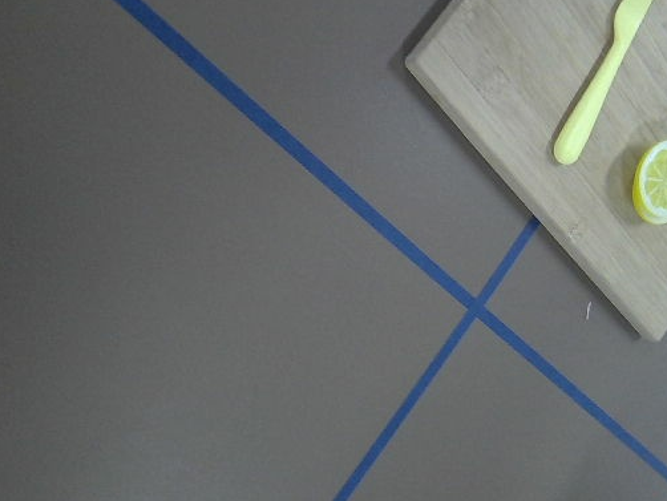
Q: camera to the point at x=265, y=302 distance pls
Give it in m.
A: approx. 0.401 meters
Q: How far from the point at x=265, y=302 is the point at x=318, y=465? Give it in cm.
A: approx. 13.1 centimeters
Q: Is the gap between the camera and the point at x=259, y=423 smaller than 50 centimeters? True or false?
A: true
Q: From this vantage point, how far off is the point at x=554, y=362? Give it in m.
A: approx. 0.506 meters
